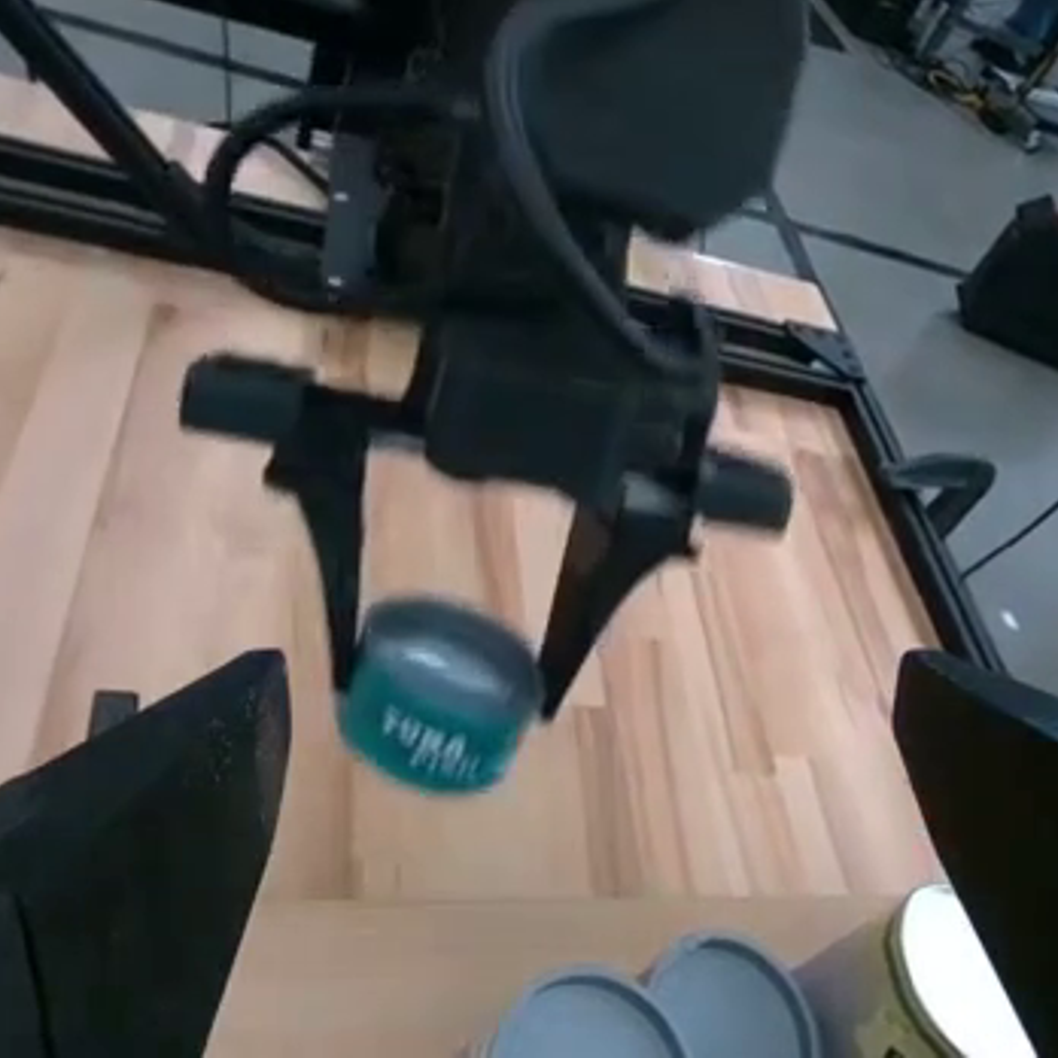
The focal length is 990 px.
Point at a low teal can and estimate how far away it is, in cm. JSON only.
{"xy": [445, 688], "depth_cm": 30.0}
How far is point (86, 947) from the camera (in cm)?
6.5
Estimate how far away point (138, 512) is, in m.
0.519
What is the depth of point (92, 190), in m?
0.664
